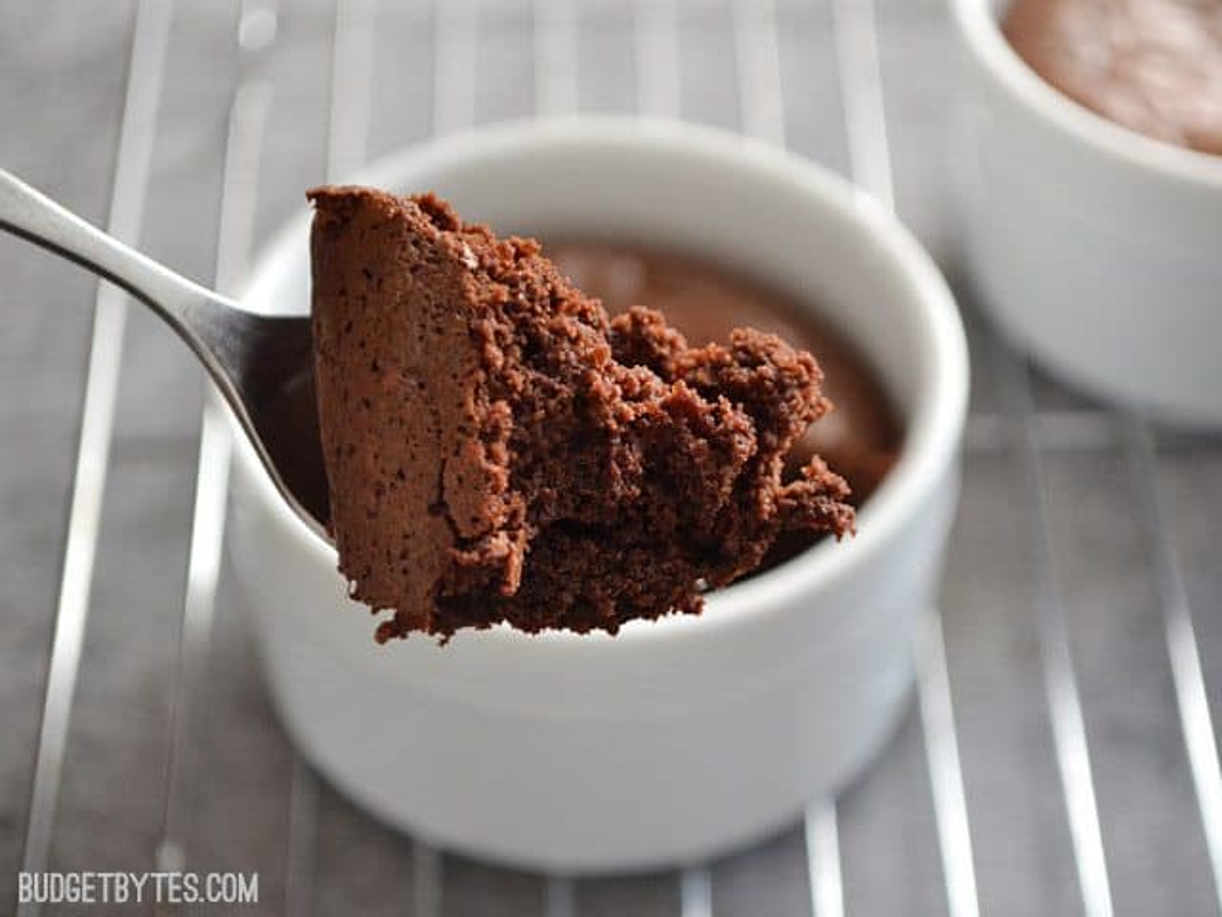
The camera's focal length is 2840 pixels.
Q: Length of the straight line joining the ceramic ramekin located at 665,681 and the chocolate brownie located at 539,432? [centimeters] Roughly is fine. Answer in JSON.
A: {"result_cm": 5}
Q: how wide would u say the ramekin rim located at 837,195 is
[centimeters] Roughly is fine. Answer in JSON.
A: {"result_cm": 8}
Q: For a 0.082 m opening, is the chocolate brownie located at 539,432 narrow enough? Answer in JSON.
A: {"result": true}
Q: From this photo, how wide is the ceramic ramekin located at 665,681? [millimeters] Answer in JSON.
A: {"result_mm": 90}
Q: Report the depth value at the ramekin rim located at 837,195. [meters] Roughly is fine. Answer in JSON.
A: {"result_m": 0.36}
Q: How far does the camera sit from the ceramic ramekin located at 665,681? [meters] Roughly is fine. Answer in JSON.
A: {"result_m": 0.32}
